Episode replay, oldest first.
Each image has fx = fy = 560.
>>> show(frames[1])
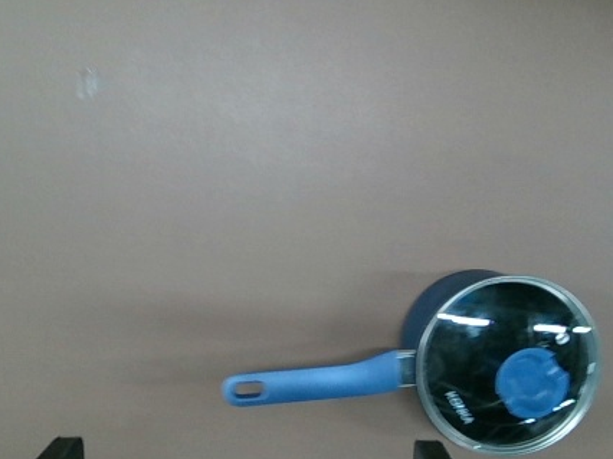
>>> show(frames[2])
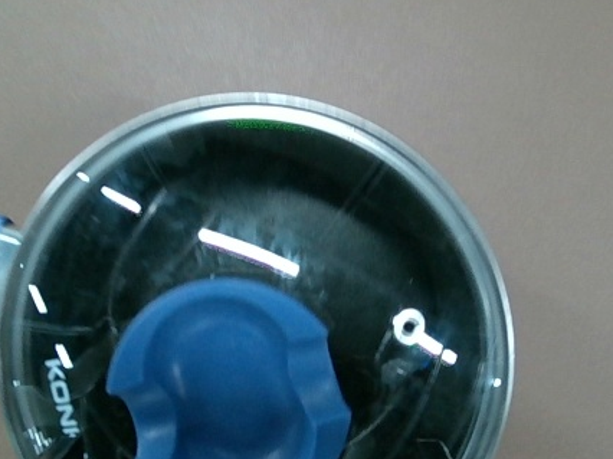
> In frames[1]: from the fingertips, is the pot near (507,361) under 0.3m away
Nope.
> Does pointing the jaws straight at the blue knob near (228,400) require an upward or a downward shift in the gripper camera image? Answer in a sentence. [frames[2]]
For the fingers to point right at the blue knob near (228,400), the wrist-cam view says move up.
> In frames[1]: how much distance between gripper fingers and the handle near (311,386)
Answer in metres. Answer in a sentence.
From the end effector fingertips to the handle near (311,386) it is 0.335m.
